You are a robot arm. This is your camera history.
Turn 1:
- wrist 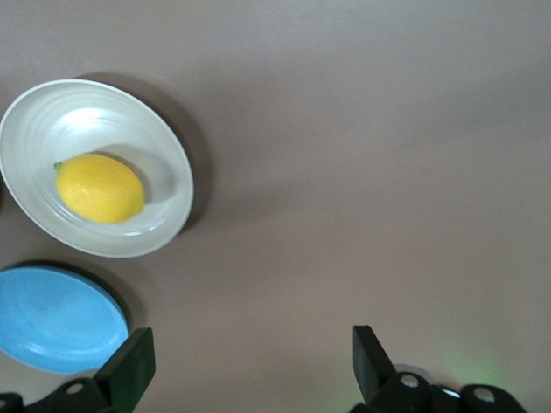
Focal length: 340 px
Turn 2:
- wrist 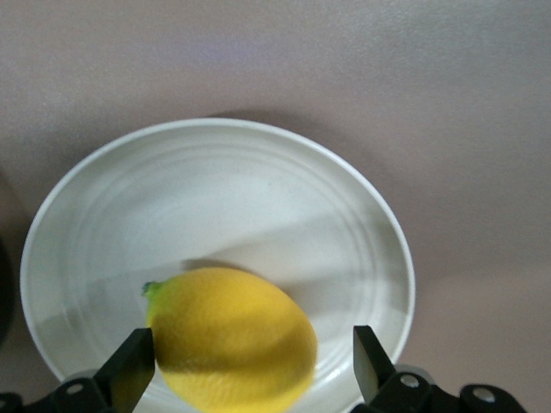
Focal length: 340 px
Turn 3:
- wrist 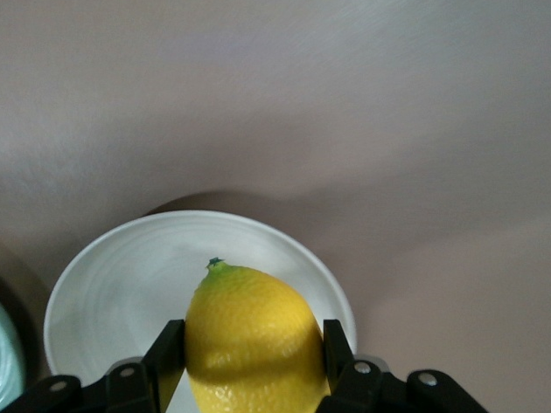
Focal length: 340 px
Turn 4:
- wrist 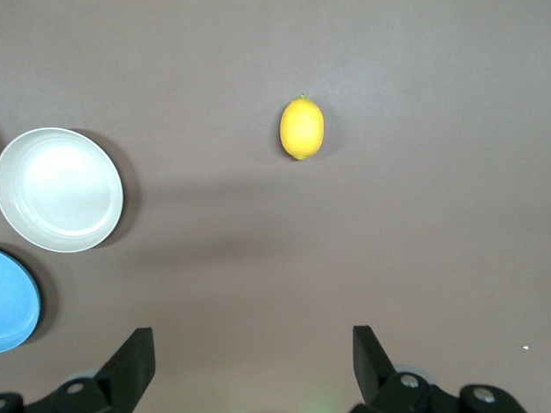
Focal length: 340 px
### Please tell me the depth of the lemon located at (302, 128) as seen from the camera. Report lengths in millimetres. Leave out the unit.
472

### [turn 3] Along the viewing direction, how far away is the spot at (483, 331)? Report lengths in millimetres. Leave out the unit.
253

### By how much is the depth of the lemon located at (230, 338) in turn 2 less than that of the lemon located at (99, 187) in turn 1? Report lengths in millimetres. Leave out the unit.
175

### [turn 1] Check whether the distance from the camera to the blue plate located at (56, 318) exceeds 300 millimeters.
Yes.

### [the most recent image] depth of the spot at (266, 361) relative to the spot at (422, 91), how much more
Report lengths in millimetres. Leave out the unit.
101

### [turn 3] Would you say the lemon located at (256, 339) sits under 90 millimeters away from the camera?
No.

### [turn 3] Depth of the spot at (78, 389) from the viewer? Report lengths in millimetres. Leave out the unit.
103

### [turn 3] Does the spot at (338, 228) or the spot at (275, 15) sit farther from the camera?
spot at (338, 228)

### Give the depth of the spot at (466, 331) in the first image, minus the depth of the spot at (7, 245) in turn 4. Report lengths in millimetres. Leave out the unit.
-94

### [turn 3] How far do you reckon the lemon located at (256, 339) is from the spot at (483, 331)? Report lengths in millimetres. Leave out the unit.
211

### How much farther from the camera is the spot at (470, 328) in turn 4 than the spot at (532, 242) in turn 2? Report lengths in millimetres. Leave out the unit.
401

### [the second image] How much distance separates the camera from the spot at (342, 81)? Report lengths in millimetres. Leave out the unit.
168

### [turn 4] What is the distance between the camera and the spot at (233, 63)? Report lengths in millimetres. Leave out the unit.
510

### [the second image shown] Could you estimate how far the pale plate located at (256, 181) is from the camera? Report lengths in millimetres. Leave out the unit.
175

